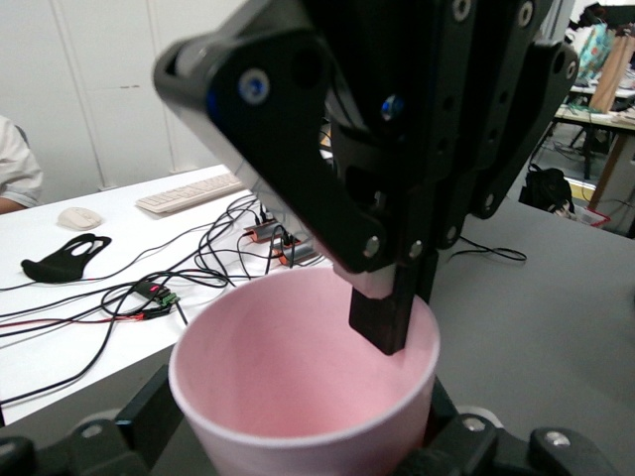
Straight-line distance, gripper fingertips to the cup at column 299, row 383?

0.01m.

